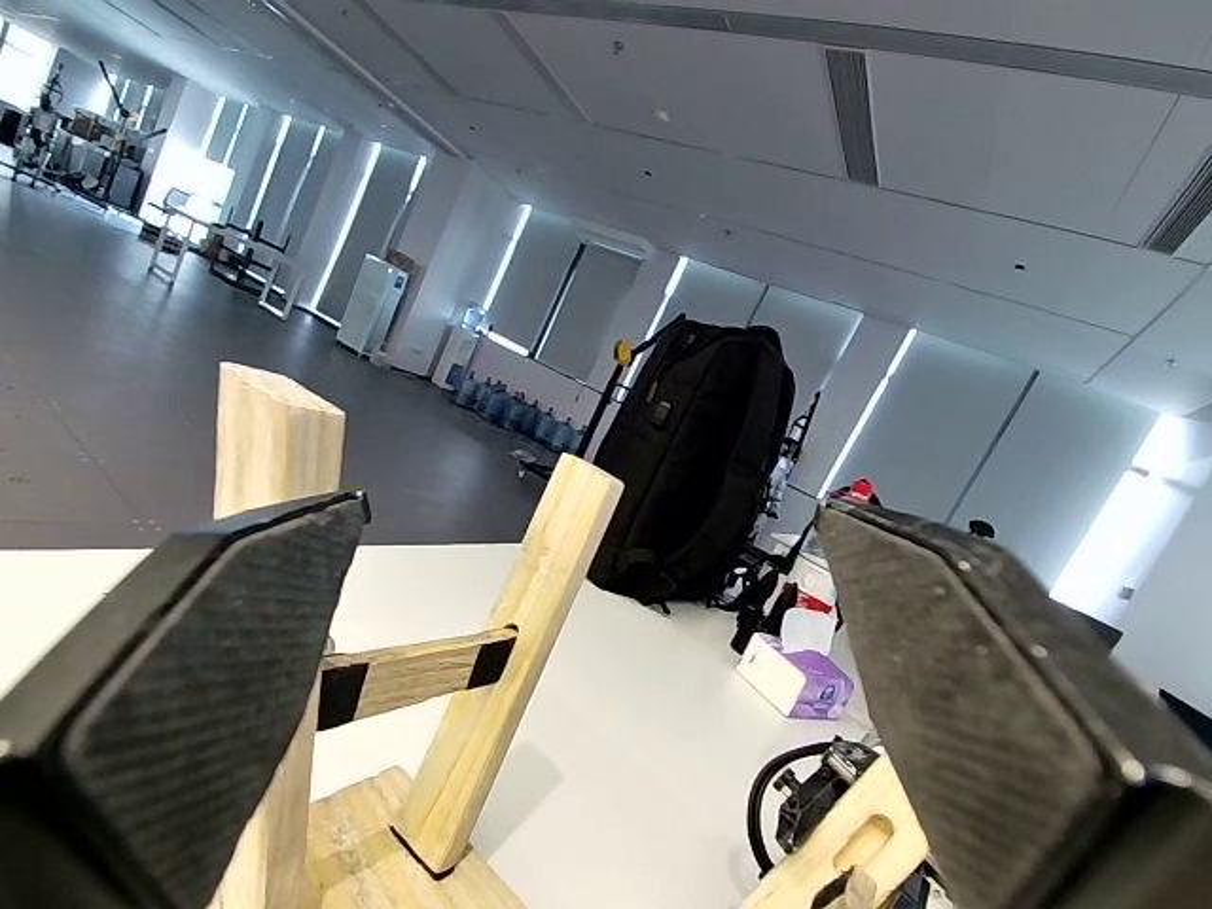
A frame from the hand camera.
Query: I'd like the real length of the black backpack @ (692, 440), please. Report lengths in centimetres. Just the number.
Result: 43
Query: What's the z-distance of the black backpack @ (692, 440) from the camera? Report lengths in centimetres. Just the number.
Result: 84
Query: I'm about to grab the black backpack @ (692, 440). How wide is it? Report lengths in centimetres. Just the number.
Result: 25
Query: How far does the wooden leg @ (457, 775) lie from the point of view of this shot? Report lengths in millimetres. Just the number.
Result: 280
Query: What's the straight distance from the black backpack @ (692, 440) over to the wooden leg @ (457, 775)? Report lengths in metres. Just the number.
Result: 0.63
